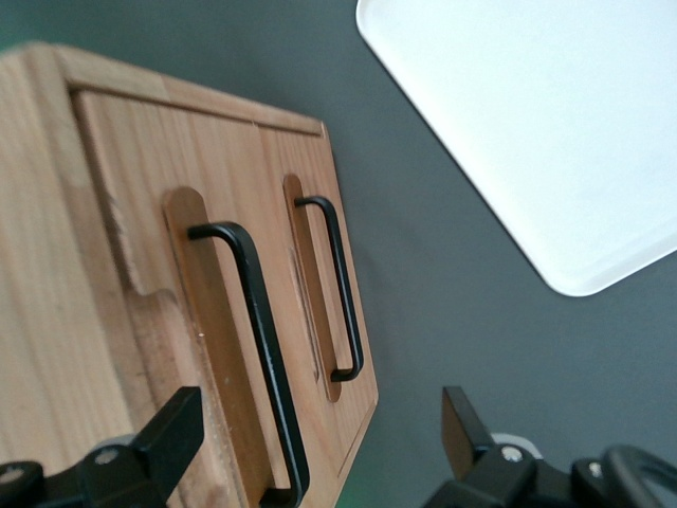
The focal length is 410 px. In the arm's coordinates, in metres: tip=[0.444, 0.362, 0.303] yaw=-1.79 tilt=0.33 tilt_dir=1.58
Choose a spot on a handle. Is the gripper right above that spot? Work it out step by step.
Handle: at (297, 452)
Going straight down, the gripper lands at: (427, 245)
Offset right in the picture: about -0.033 m
Offset up in the picture: about -0.067 m
Picture right, in the arm's axes = (cos(yaw), sin(yaw)) = (cos(-1.79), sin(-1.79)) = (-0.217, -0.976)
Picture up, in the arm's axes = (-sin(yaw), cos(yaw)) = (0.976, -0.217)
Move = offset right * picture right + offset up * picture up = -0.033 * (-0.217, -0.976) + (-0.067) * (0.976, -0.217) = (-0.058, 0.047) m
Goal = tip + move = (0.444, 0.362) + (-0.058, 0.047) = (0.386, 0.409) m
Distance to move = sqrt((-0.058)^2 + 0.047^2) = 0.075 m
Lined up (within 0.02 m)? 0.075 >= 0.02, so no
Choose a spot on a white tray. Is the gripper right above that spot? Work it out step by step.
White tray: at (548, 97)
Going straight down, the gripper lands at: (427, 245)
Offset right in the picture: about 0.111 m
Offset up in the picture: about 0.147 m
Picture right, in the arm's axes = (cos(yaw), sin(yaw)) = (cos(-1.79), sin(-1.79)) = (-0.217, -0.976)
Picture up, in the arm's axes = (-sin(yaw), cos(yaw)) = (0.976, -0.217)
Move = offset right * picture right + offset up * picture up = 0.111 * (-0.217, -0.976) + 0.147 * (0.976, -0.217) = (0.119, -0.140) m
Goal = tip + move = (0.444, 0.362) + (0.119, -0.140) = (0.563, 0.222) m
Distance to move = sqrt(0.119^2 + (-0.140)^2) = 0.184 m
Lined up (within 0.02 m)? 0.184 >= 0.02, so no
